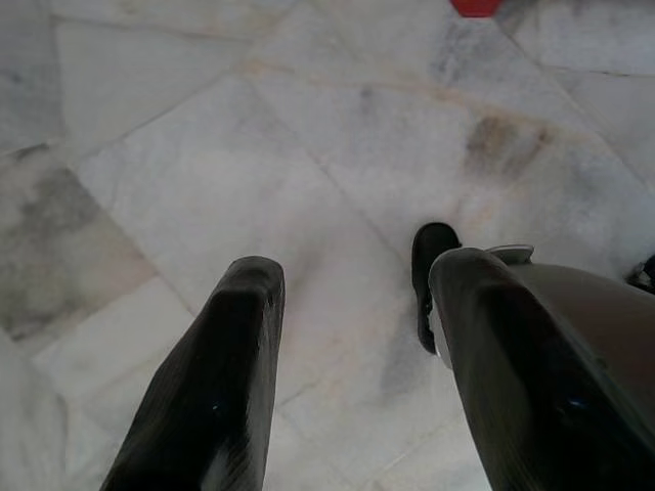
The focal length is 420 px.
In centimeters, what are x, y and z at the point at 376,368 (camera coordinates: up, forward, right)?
(-19.5, 65.4, 7.0)

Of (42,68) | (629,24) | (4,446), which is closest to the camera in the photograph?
(629,24)

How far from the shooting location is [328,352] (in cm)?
65.6

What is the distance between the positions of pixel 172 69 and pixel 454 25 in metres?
0.437

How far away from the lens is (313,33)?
2.044 feet

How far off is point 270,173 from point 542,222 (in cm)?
41.8

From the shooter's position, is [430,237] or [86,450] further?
[86,450]

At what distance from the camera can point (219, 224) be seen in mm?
670

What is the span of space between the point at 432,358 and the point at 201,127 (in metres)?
0.516

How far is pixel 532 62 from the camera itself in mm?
591

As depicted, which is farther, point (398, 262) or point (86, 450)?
point (86, 450)

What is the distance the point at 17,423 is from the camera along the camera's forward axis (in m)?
0.769

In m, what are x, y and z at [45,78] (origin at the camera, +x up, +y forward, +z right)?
(0.278, 0.686, -0.477)

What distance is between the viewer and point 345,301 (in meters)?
0.655

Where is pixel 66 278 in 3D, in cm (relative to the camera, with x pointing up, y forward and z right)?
(-5.8, 71.4, -46.0)

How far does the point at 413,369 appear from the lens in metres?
0.652

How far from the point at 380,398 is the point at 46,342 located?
59.4 cm

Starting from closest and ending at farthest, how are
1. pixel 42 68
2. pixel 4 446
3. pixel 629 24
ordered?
pixel 629 24, pixel 42 68, pixel 4 446

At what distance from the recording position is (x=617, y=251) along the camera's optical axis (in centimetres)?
60.1

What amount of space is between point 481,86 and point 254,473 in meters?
0.643

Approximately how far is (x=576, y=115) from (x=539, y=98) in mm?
57

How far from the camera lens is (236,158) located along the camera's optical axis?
2.154ft
